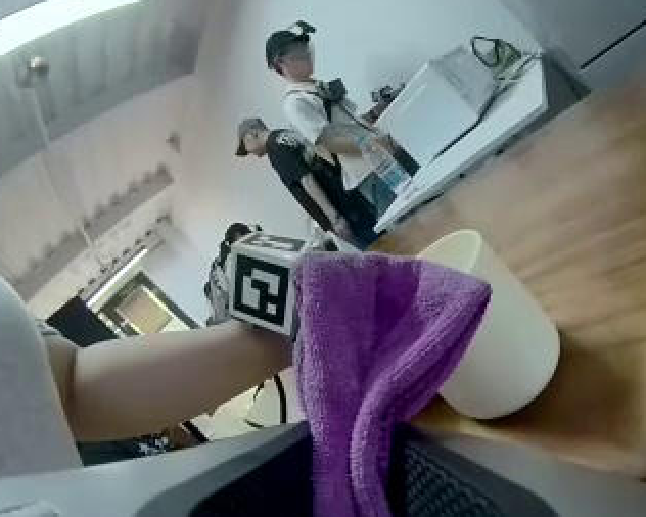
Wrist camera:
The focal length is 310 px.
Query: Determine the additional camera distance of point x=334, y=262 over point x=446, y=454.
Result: The camera's distance to point x=334, y=262 is greater than its distance to point x=446, y=454 by 0.04 m.
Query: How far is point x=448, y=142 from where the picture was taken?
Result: The depth at point x=448, y=142 is 1.05 m.
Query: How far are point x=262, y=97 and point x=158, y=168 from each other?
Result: The actual distance between point x=262, y=97 and point x=158, y=168 is close to 2.44 m.
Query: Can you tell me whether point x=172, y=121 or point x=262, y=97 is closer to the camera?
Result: Weighing point x=172, y=121 against point x=262, y=97 for camera distance, the nearer is point x=262, y=97.
